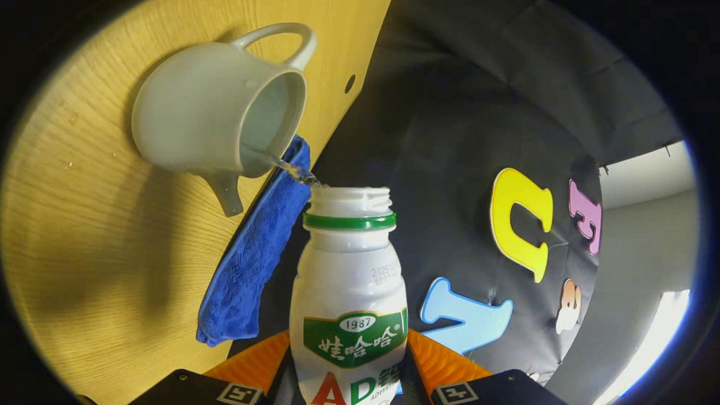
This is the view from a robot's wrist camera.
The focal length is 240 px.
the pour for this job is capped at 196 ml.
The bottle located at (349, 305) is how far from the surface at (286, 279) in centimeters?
39.1 centimeters.

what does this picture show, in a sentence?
a wide round view from a gripper holding a white bottle while clear liquid pours from a pale pitcher beside it, with a wood surface and colorful letters in the background.

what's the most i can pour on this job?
the pour is capped at 196 ml.

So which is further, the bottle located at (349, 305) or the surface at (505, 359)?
The surface at (505, 359).

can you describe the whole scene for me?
a gripper with orange fingers is holding a white bottle with a green ring at its neck, and a pale pitcher next to it has clear liquid coming from its mouth toward the bottle. there's a light wood surface with a folded blue cloth on one side. colorful letters are stuck on a black backdrop on the other side.

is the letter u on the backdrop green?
no, it's yellow

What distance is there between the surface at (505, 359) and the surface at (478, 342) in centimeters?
16.6 centimeters.

